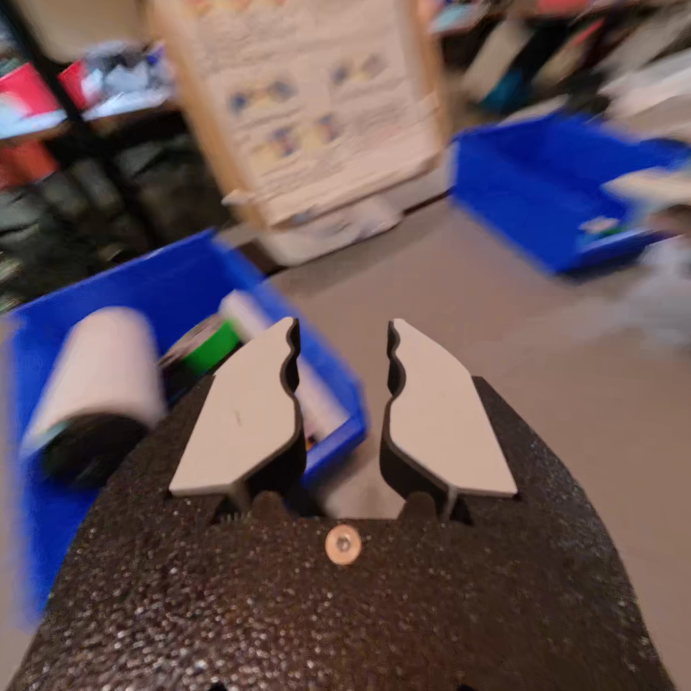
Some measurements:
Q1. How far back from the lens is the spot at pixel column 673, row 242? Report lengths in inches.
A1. The camera is 17.0 inches from the spot at pixel column 673, row 242.

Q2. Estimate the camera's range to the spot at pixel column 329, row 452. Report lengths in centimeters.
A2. I'd say 23.0 centimeters.

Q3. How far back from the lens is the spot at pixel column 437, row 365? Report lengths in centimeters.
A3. Around 9.6 centimeters.

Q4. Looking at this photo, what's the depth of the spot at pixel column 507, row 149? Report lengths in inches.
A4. I'd estimate 21.0 inches.

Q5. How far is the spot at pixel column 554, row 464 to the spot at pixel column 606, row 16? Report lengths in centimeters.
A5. About 390.3 centimeters.

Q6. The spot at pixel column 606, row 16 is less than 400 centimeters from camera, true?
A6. Yes.

